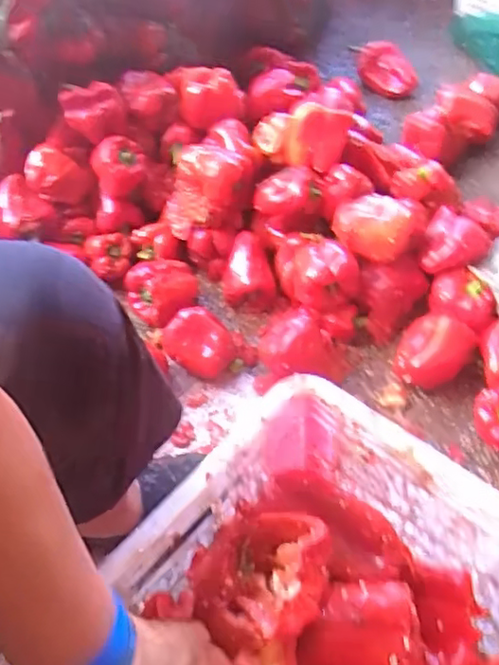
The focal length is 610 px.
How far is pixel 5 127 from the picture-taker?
0.979m

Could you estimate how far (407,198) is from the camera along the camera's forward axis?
913 millimetres

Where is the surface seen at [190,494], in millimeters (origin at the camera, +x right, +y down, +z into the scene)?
(-45, 125, 476)

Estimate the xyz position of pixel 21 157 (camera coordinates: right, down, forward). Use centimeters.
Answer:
(-37.6, -28.8, 100.5)

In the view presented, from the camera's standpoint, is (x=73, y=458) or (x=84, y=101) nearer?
(x=73, y=458)

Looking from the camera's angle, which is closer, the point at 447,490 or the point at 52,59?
the point at 447,490

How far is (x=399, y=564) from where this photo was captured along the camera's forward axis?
559 mm

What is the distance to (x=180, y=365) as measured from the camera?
85.5cm

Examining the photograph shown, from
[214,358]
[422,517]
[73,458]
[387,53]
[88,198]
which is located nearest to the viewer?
[73,458]

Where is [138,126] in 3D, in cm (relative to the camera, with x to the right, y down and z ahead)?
(-17.5, -32.6, 96.0)

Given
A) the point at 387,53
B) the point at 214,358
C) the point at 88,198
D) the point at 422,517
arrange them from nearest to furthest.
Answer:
the point at 422,517 → the point at 214,358 → the point at 88,198 → the point at 387,53

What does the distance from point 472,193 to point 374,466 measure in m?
0.715

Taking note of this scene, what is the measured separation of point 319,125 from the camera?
2.918ft

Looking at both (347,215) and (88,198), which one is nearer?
(347,215)

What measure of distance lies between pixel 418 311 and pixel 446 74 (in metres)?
0.709

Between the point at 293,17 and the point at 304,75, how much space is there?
0.869 feet

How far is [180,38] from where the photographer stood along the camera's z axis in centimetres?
106.9

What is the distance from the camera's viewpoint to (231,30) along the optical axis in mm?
1283

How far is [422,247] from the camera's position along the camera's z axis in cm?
86.5

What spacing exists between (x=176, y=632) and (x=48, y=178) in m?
0.716

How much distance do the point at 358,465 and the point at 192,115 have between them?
0.638m

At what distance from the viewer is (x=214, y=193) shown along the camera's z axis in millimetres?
916

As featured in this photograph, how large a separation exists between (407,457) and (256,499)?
0.505 ft
